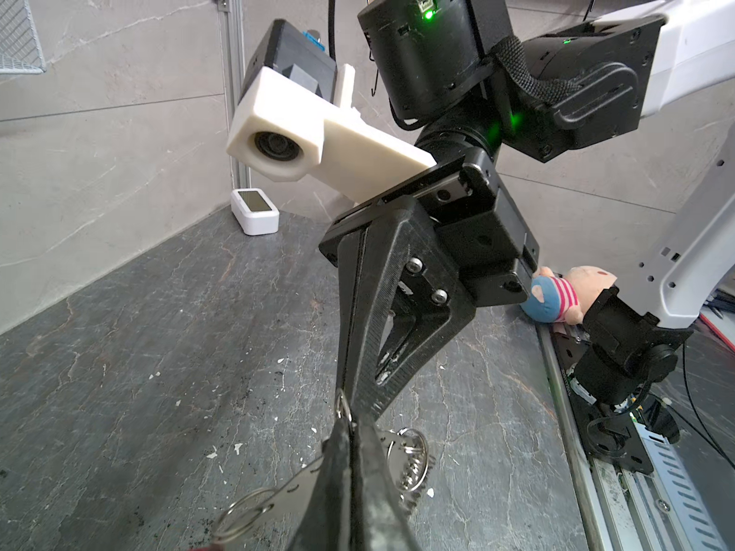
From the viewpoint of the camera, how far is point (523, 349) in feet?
1.67

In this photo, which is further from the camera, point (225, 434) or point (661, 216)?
point (661, 216)

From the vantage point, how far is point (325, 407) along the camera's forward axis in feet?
1.24

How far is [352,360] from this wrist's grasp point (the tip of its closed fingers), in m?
0.03

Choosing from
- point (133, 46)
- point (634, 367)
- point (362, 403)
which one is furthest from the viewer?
point (133, 46)

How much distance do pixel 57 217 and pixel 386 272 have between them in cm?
54.8

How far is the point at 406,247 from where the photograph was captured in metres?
0.13

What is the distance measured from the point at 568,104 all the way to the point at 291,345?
1.282ft

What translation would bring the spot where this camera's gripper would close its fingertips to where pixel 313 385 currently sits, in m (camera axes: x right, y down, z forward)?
(-0.065, 0.084, 0.301)

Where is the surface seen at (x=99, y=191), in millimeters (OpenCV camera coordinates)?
(-428, -125, 468)

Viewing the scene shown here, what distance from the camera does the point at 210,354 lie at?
40.7 cm

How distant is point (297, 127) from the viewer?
0.357 ft

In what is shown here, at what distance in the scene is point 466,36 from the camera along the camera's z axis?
16.0cm

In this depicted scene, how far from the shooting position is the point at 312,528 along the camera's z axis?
2.50 inches

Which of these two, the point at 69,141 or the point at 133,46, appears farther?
the point at 133,46

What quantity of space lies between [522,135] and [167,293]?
0.52m

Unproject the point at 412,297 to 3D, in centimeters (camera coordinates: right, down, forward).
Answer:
(2.2, 1.0, 15.4)

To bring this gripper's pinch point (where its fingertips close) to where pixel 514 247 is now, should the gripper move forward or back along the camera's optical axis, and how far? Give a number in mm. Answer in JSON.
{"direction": "forward", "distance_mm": 42}

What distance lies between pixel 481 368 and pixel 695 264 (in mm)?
255

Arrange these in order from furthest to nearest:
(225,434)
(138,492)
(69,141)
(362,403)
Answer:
(69,141) > (225,434) > (138,492) > (362,403)

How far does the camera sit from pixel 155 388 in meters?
0.36

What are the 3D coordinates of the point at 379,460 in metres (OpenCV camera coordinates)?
(0.003, 0.042, 0.077)

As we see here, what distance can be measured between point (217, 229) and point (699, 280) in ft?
2.42

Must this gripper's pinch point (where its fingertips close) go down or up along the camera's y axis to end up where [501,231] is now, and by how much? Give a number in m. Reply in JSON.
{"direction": "up", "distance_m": 0.064}

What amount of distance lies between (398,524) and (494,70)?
0.663 feet

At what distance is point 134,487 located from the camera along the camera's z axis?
28.4 cm

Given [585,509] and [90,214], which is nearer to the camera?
[585,509]
